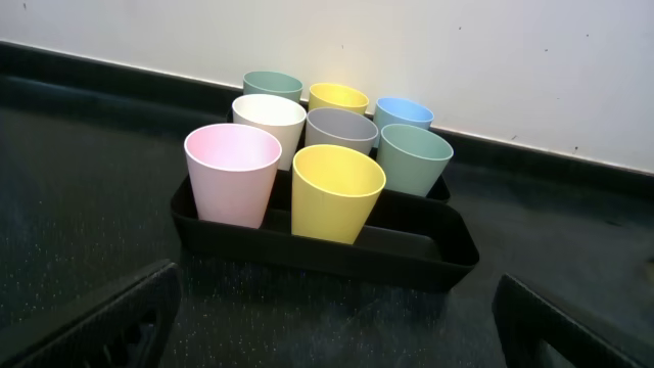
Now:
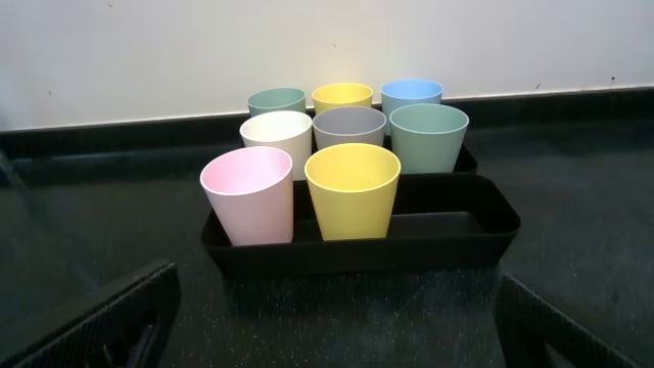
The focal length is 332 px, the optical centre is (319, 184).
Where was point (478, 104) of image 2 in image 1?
[459, 140]
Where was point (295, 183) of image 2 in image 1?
[278, 172]
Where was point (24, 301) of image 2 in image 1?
out of view
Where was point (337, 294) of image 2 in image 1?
[295, 290]
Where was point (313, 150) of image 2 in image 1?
[300, 143]
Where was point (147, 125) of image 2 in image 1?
[129, 72]
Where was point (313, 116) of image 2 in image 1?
[307, 109]
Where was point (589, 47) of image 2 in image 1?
[564, 115]
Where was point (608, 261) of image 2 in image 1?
hidden
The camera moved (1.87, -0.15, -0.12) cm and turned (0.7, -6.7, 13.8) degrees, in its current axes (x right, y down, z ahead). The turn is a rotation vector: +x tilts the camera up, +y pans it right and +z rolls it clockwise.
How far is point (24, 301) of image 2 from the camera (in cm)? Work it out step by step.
Match in image 1: out of view, so can't triangulate
Depth by eye ≈ 29.5 cm
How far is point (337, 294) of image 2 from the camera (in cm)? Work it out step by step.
Match in image 1: (295, 290)
Lens distortion: small
Without the rotation = (295, 290) rotated by (-0.7, 6.7, -13.8) degrees = (360, 293)
Shift in x = 360 - 337 = 23 px
Pixels from centre = 360 - 319 = 41 px
Depth = (focal length × move right - pixels from centre × move ahead) / shift = (332 × 1.87 - 41 × (-0.12)) / 23 = (620.84 - (-4.92)) / 23 = 625.76 / 23 = 27.2 cm
